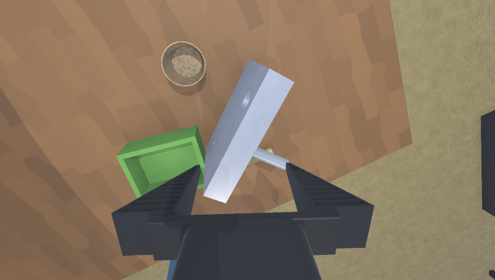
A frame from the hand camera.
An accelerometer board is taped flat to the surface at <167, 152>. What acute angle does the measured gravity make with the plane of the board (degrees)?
90

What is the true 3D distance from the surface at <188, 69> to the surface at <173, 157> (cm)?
13

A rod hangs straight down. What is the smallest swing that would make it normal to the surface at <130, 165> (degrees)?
89

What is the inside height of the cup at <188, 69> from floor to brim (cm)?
4

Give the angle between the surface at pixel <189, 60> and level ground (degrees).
0

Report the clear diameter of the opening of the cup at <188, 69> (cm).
5

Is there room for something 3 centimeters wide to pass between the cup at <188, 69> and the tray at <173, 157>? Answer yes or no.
yes

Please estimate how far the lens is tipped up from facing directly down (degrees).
24

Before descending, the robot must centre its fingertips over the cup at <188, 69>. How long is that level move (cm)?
9

